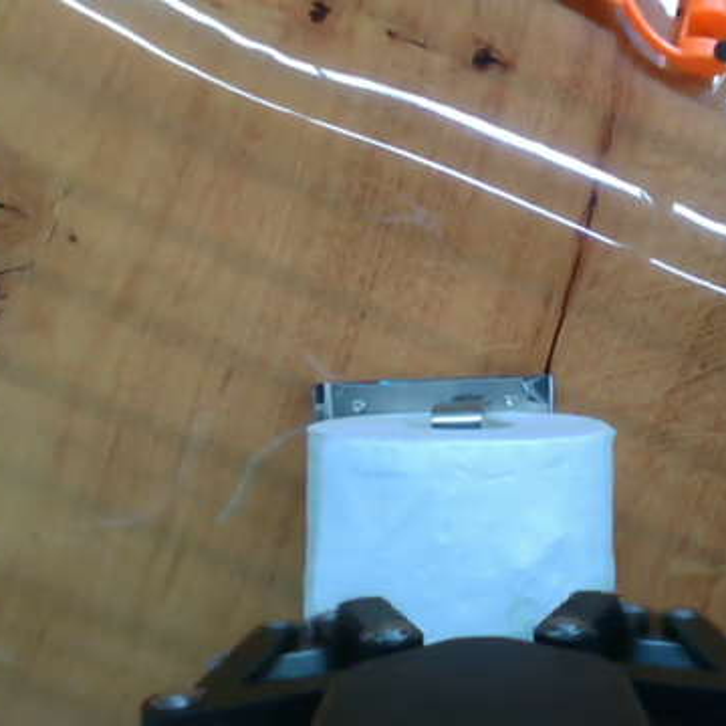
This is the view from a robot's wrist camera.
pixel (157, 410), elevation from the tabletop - 0.0 centimeters
